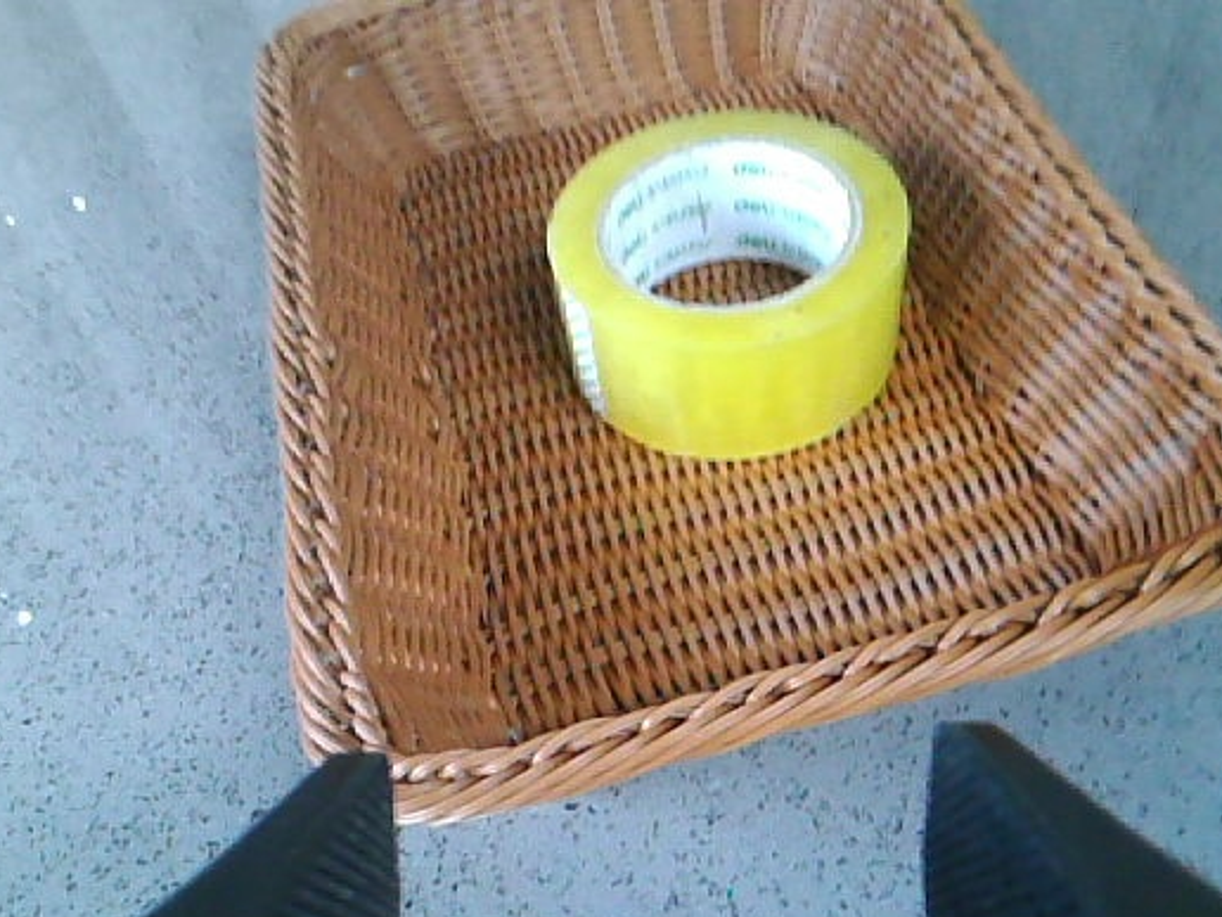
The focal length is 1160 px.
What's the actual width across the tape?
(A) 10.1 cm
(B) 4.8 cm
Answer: A
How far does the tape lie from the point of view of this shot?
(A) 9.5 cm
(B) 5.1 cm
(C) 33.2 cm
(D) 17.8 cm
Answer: C
